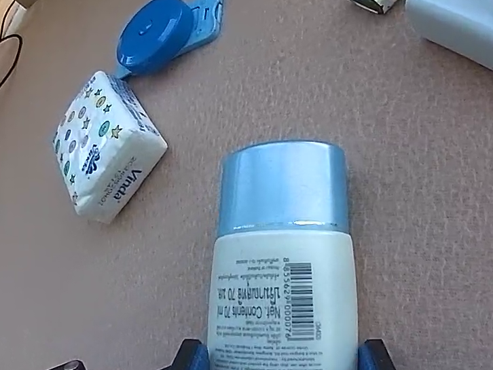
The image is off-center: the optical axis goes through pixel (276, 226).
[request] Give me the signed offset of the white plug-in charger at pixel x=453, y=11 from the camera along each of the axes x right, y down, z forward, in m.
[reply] (0.054, -0.072, 0.108)
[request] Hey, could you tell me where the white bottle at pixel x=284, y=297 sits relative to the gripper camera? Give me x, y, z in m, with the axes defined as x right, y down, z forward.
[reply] (0.001, 0.015, 0.115)
